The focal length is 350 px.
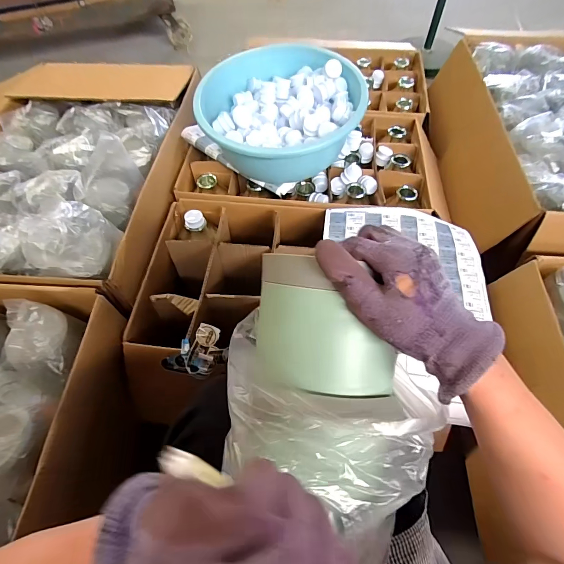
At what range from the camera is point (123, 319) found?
24.26 inches

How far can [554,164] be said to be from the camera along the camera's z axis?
2.524 ft

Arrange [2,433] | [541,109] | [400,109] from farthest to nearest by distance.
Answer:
[400,109] > [541,109] > [2,433]

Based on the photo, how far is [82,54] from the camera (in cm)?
174.5

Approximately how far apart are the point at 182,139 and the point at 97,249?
16.24 inches

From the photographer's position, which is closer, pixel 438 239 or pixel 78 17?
pixel 438 239

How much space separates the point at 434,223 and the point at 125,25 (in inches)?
74.11

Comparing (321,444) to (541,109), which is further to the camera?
(541,109)

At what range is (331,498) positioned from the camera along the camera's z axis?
0.261 meters

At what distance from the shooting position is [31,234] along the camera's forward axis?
57.9 centimetres

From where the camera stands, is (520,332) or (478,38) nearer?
(520,332)

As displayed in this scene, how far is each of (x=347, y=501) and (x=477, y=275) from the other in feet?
1.752

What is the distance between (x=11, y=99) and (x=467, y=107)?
1195 millimetres

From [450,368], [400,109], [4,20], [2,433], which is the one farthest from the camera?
[4,20]

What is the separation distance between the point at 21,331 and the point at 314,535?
56.1 centimetres

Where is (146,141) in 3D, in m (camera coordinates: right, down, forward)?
(-0.307, -0.319, 0.792)

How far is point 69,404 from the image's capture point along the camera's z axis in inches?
19.62

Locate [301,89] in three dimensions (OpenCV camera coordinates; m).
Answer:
(0.043, -0.434, 0.785)

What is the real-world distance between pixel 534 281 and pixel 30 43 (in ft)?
7.145

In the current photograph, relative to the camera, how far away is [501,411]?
24.3 cm

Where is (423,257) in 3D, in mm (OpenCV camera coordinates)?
(104, -18, 257)

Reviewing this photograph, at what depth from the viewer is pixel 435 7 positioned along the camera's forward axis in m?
1.524

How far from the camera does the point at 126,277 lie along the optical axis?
2.131ft
